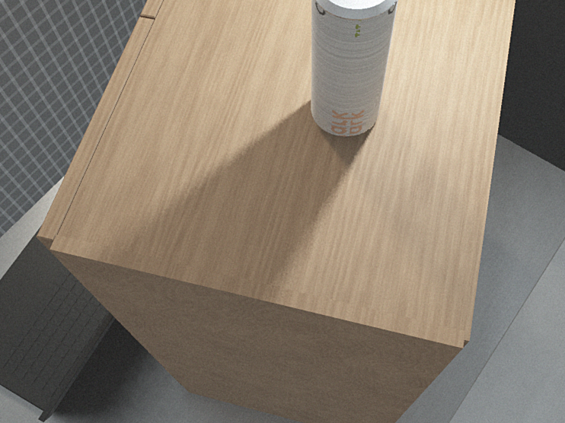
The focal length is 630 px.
Query: How far away does the laptop located at (x=39, y=329) sit from the point where this was shot, in m? Just the number.
Result: 1.007
Query: Tell me how far into the scene the can located at (x=350, y=54) sits, measured from the camera. (Unit: m) Just the number.
Result: 0.392
Query: Which is nearer to us in this shot, the surface at (x=37, y=88) or the surface at (x=359, y=54)?
Result: surface at (x=359, y=54)
Query: Which is farther out, the surface at (x=52, y=27) or the surface at (x=314, y=308)?
Result: surface at (x=52, y=27)
Query: distance from camera to the surface at (x=249, y=143), in m? Just the number.
Result: 0.483
Query: Depth-wise, which is further back, the surface at (x=227, y=396) or the surface at (x=541, y=297)?
Result: surface at (x=541, y=297)
Query: How far is the laptop located at (x=39, y=329) to the can located at (x=350, y=54), in m? Just the number.
Result: 0.805
